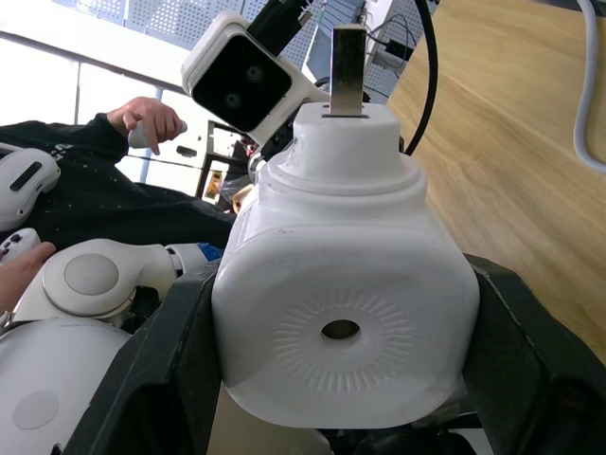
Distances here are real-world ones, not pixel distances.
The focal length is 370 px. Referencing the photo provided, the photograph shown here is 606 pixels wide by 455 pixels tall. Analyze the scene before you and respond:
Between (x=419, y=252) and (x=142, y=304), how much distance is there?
0.972 feet

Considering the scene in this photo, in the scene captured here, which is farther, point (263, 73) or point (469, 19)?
point (469, 19)

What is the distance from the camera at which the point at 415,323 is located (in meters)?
0.08

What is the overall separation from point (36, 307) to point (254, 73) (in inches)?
8.91

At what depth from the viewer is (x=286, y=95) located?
0.20 metres

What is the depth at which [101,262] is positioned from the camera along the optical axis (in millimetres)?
297

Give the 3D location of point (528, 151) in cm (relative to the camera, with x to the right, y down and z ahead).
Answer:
(21.1, -6.9, 34.7)

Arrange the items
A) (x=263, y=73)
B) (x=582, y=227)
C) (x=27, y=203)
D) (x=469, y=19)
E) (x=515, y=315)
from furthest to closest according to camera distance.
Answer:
(x=27, y=203) > (x=469, y=19) > (x=582, y=227) > (x=263, y=73) > (x=515, y=315)

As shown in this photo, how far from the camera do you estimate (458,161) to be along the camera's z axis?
1.424 feet

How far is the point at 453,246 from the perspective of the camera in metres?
0.07

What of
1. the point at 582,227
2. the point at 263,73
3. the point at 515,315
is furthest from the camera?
the point at 582,227

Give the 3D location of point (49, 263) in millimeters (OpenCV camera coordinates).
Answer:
(-197, 30, 282)

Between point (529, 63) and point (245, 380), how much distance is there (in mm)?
422

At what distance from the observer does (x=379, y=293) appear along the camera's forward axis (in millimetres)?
73

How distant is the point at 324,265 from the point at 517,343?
0.04 metres

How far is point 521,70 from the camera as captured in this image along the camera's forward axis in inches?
14.90

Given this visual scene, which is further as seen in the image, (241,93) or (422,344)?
(241,93)

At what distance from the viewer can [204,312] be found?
0.242 feet

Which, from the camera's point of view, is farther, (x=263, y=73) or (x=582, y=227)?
(x=582, y=227)

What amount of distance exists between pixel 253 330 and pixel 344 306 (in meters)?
0.02

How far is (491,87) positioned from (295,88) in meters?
0.31

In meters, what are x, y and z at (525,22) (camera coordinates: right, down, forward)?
(0.234, -0.214, 0.388)

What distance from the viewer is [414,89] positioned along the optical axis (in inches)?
22.31
